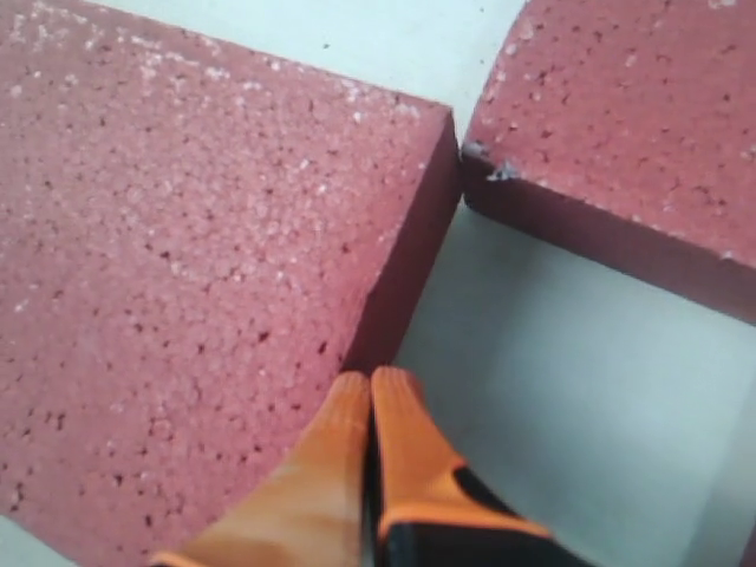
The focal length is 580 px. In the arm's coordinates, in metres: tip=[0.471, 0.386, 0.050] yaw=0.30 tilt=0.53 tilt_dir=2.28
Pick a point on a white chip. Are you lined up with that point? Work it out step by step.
White chip: pixel (504, 171)
Where the gripper would land: (416, 387)
Error right in the picture ≈ 0.028 m
Error up in the picture ≈ 0.055 m
Picture right, in the arm's axes = (cos(yaw), sin(yaw)) = (cos(0.30), sin(0.30)) = (0.955, 0.296)
Picture up, in the arm's axes = (-sin(yaw), cos(yaw)) = (-0.296, 0.955)
Move = error right × picture right + error up × picture up = 0.028 × (0.955, 0.296) + 0.055 × (-0.296, 0.955) = (0.010, 0.061) m
Target = tip + move = (0.471, 0.386) + (0.010, 0.061) = (0.481, 0.447) m
Distance to move = √(0.010² + 0.061²) = 0.062 m
Lined up (within 0.02 m)? 0.062 ≥ 0.02, so no
